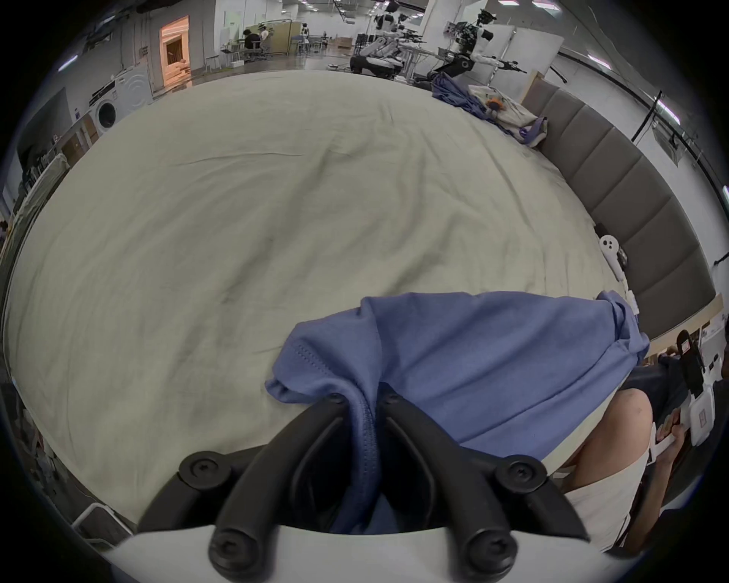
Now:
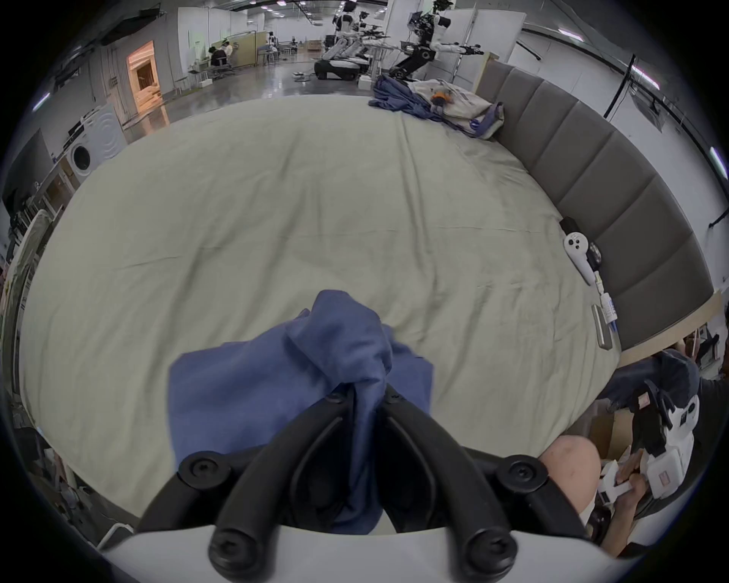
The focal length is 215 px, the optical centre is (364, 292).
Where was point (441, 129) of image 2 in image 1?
[498, 131]
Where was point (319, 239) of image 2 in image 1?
[452, 179]
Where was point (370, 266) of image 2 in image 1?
[497, 212]
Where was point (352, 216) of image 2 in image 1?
[469, 172]
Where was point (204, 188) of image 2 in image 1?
[304, 114]
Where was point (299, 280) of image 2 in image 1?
[449, 204]
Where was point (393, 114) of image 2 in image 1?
[456, 109]
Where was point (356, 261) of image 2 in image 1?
[487, 205]
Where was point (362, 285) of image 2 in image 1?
[498, 224]
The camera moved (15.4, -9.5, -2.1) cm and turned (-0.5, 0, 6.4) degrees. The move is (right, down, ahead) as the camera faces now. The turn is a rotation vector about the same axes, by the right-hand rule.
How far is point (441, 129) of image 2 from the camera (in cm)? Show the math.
In image 1: (498, 131)
Lens distortion: too large to triangulate
Depth by eye ≈ 52.7 cm
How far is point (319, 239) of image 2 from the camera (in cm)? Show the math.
In image 1: (452, 179)
Lens distortion: too large to triangulate
Depth by eye ≈ 26.2 cm
